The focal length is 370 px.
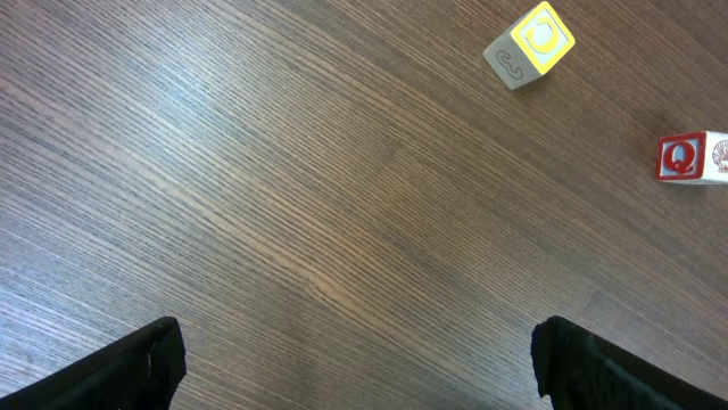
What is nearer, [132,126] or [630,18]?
[132,126]

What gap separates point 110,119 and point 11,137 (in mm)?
45

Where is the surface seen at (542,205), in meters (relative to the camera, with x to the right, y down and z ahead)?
(0.113, 0.000, 0.235)

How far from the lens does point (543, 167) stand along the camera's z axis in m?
0.23

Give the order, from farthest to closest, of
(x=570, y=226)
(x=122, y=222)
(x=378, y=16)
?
(x=570, y=226) → (x=378, y=16) → (x=122, y=222)

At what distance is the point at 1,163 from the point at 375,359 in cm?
22.0

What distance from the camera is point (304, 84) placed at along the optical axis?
8.16 inches

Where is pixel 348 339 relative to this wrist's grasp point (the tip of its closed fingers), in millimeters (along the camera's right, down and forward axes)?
(-9, 44, 119)

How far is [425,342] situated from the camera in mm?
223

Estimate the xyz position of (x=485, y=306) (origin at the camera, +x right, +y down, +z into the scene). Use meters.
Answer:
(0.074, 0.063, 0.229)

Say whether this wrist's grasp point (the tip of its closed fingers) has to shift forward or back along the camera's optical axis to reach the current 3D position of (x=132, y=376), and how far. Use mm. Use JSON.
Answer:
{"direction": "back", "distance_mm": 19}

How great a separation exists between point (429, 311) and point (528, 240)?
0.255 feet

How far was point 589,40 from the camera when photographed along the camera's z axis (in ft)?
0.79

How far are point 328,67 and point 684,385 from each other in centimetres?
19.8

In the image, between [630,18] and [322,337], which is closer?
[322,337]

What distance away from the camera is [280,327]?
0.679ft

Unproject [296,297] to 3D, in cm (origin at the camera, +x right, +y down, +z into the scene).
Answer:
(-3.9, 5.2, 20.8)

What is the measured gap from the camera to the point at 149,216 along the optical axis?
19.3 cm

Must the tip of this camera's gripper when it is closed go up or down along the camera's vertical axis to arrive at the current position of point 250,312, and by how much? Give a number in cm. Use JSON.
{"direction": "down", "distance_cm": 2.5}

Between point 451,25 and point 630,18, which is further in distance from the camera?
point 630,18

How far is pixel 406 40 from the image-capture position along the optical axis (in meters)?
0.22

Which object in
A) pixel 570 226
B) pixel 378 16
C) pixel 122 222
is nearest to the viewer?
pixel 122 222

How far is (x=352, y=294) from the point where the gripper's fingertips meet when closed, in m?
0.12

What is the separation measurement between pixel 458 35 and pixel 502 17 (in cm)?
3.2

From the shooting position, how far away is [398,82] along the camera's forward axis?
0.22m

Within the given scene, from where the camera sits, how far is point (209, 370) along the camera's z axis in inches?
7.88

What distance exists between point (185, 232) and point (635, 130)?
0.954 feet
